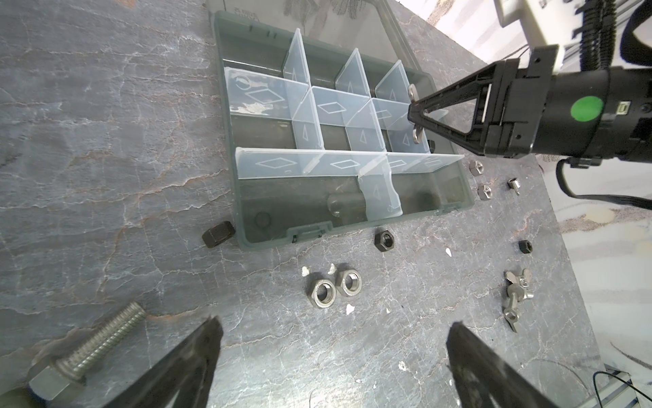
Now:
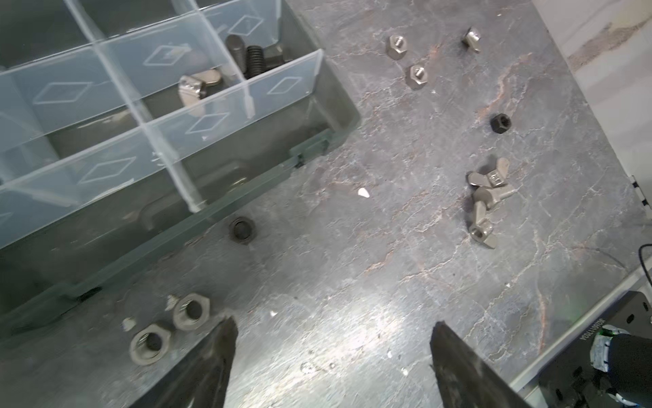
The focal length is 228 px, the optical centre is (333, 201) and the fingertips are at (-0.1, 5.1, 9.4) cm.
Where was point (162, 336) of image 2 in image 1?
[333, 291]
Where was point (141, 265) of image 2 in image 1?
[325, 235]
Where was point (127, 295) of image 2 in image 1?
[309, 250]
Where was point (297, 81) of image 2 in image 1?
[438, 163]
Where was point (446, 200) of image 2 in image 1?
[492, 283]
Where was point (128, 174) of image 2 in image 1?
[345, 170]
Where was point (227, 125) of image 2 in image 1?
[395, 169]
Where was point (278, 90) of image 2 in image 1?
[428, 163]
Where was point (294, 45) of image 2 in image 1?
[435, 141]
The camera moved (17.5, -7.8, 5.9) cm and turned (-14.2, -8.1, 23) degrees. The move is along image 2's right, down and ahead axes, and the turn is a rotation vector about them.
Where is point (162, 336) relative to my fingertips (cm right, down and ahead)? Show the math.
Match in image 1: (333, 291)
Lens distortion: small
Corrected for the turn = (333, 291) rotated by (14.2, 8.1, -23) degrees = (387, 220)
Parallax in x = 387 − 162 = 225 px
Pixels from centre = 387 − 333 = 54 px
Depth = (focal length × move right − pixels from centre × move ahead) / parallax = (228 × 17.5 − 54 × 5.9) / 225 = (3990 − 318.6) / 225 = 3671.4 / 225 = 16.3 cm
Right of the camera ≈ -12.3 cm
Down from the camera ≈ 9.0 cm
From the fingertips = (right, down, depth) − fingertips = (-12.3, 9.0, 16.3) − (-0.1, 5.1, 9.4) = (-12.2, 3.9, 6.9) cm
Between the fingers? no
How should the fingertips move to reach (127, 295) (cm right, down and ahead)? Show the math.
Match in image 1: (309, 250)
Lens distortion: small
Corrected for the turn = (309, 250) rotated by (14.2, 8.1, -23) degrees = (350, 193)
Parallax in x = 350 − 127 = 223 px
Pixels from centre = 350 − 333 = 17 px
Depth = (focal length × move right − pixels from centre × move ahead) / parallax = (228 × 17.5 − 17 × 5.9) / 223 = (3990 − 100.3) / 223 = 3889.7 / 223 = 17.4 cm
Right of the camera ≈ -15.8 cm
Down from the camera ≈ 6.8 cm
From the fingertips = (right, down, depth) − fingertips = (-15.8, 6.8, 17.4) − (-0.1, 5.1, 9.4) = (-15.7, 1.7, 8.0) cm
Between the fingers? no
